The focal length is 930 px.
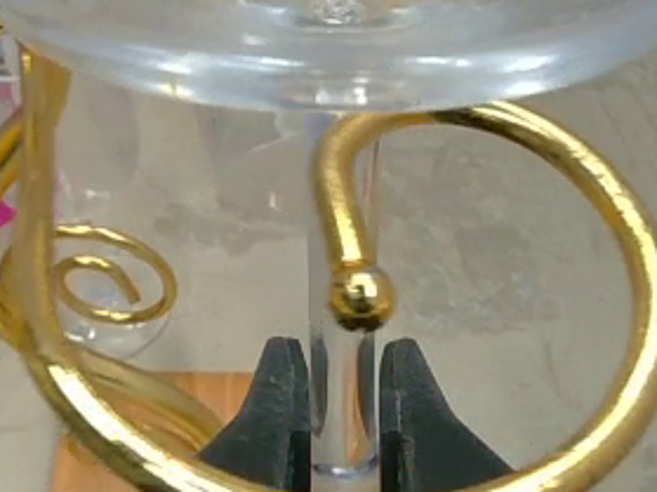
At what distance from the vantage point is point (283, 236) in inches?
20.63

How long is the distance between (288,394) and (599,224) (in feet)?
1.476

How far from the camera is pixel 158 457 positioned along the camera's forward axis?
75 millimetres

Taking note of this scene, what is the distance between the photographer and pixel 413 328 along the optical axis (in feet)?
1.589

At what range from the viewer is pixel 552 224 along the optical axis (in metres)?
0.533

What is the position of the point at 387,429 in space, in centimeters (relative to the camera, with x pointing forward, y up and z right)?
(10.3, -2.1, 0.7)

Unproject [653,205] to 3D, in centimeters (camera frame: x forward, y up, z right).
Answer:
(54.3, 2.4, 19.3)

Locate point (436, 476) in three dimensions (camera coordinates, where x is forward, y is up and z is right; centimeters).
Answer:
(8.9, -2.2, 1.0)

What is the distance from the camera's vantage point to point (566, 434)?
0.446 m

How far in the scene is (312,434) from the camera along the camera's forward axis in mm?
106

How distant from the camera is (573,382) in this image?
1.528 feet

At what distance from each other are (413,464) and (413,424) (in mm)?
11

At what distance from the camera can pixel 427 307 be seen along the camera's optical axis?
49.4cm

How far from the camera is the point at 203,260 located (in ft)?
1.685
